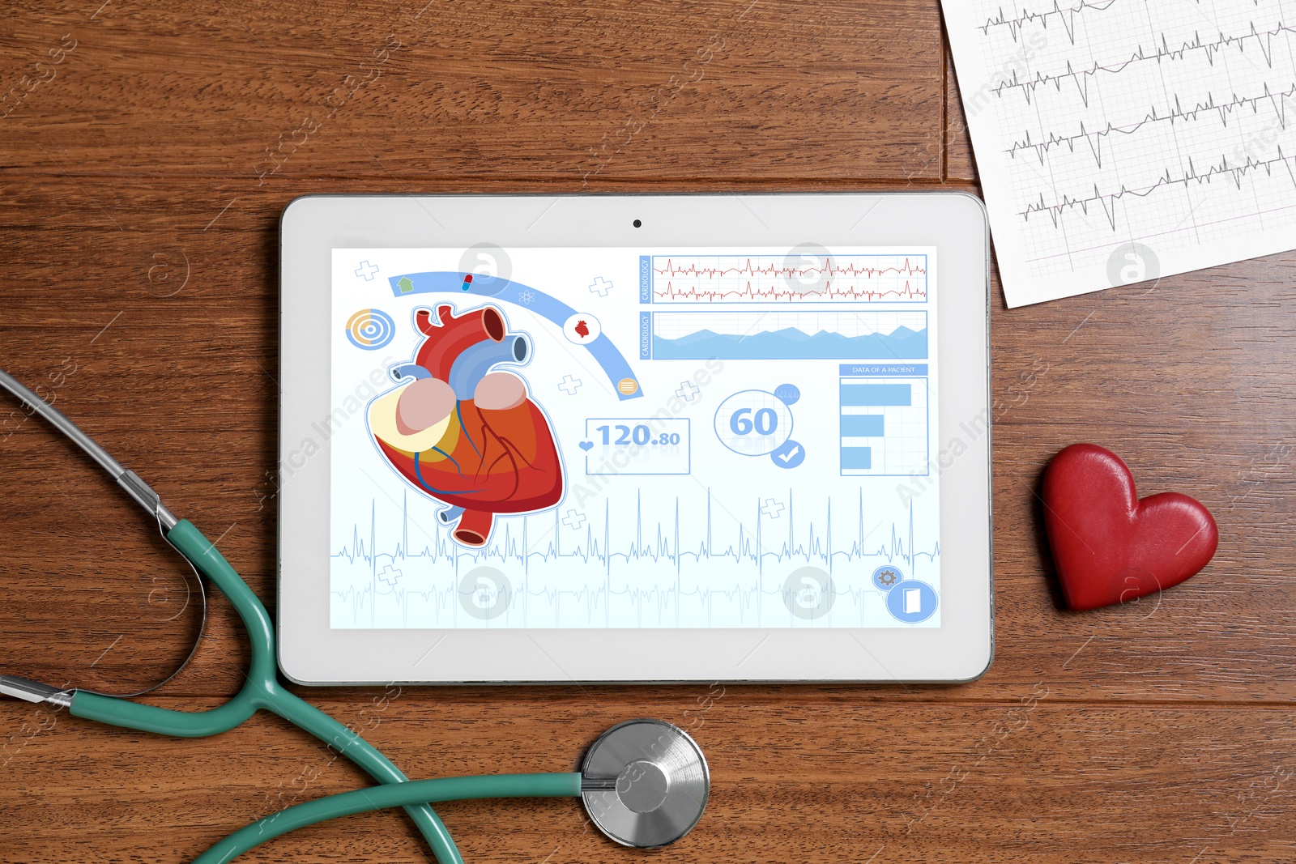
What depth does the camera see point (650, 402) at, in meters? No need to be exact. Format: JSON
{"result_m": 0.32}
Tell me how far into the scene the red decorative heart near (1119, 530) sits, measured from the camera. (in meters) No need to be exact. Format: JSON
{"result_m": 0.32}
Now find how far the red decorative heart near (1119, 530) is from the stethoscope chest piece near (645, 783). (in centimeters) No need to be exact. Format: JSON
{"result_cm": 19}
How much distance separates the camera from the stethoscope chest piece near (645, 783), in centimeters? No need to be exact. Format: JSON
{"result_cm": 32}
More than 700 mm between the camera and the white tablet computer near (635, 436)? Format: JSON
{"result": false}
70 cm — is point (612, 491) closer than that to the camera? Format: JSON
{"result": true}
